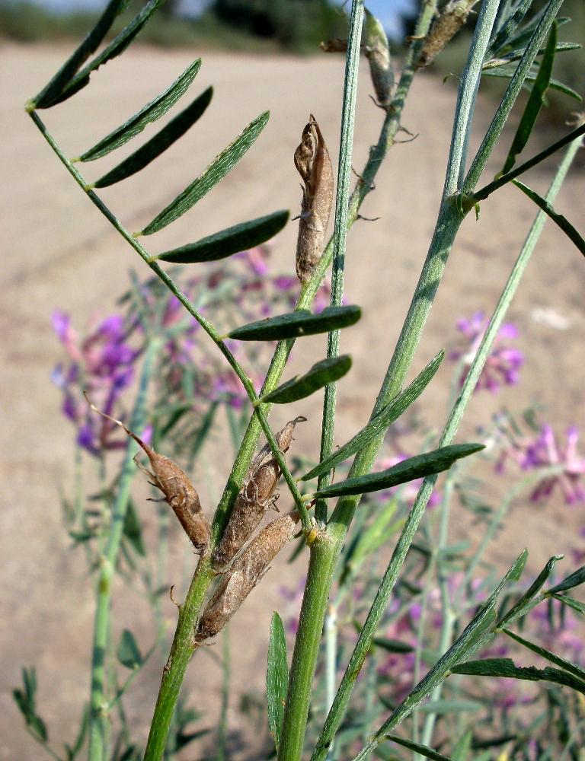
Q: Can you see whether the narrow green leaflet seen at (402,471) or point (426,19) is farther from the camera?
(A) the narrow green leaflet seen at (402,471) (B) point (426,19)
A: (B) point (426,19)
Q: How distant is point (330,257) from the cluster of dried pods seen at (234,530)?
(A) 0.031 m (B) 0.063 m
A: (A) 0.031 m
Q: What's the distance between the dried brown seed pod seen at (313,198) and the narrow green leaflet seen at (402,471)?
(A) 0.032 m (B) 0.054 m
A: (A) 0.032 m
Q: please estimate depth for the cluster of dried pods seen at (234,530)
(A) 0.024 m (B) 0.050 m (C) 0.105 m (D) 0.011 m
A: (C) 0.105 m
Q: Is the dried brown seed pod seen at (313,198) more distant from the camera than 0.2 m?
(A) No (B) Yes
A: (A) No
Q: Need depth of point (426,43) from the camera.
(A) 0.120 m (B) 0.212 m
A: (A) 0.120 m
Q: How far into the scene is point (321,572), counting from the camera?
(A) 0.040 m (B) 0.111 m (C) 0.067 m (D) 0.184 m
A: (B) 0.111 m
